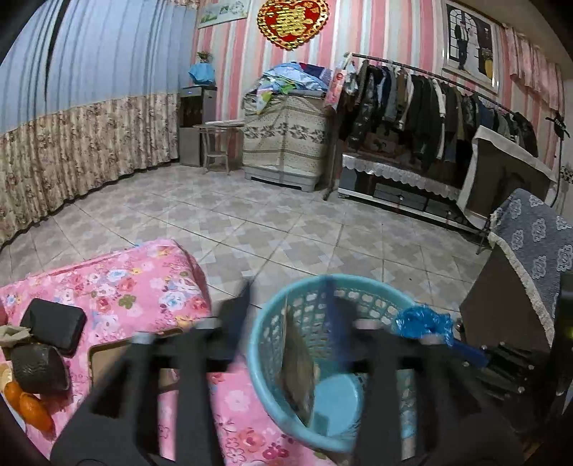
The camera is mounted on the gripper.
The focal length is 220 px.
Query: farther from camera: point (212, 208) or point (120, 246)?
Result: point (212, 208)
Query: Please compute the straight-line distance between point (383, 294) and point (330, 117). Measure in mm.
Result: 1806 millimeters
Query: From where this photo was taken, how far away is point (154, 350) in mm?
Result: 65 millimeters
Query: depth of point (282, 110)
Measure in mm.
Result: 1723 millimeters
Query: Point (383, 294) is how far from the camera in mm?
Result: 301 millimeters
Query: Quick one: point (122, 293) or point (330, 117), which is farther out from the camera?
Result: point (330, 117)
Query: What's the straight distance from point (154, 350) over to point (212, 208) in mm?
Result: 1585 millimeters
